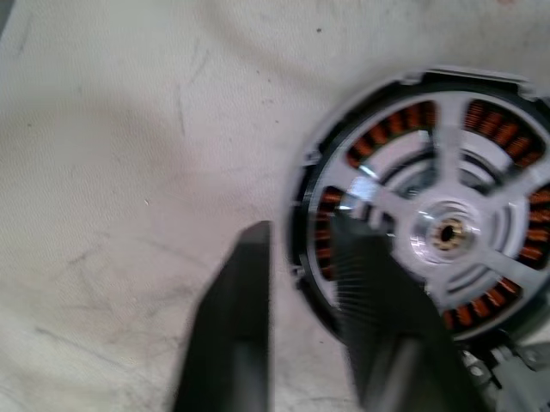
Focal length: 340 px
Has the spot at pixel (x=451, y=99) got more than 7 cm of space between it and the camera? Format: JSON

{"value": true}

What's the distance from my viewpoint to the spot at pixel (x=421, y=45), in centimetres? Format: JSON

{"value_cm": 12.9}

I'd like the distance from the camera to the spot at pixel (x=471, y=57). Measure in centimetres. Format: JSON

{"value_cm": 12.9}

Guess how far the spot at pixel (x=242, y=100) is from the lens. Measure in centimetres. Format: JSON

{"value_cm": 13.5}

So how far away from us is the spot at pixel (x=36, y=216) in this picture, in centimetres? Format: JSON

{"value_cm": 14.4}

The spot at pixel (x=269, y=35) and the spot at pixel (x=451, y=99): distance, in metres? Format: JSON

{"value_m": 0.071}

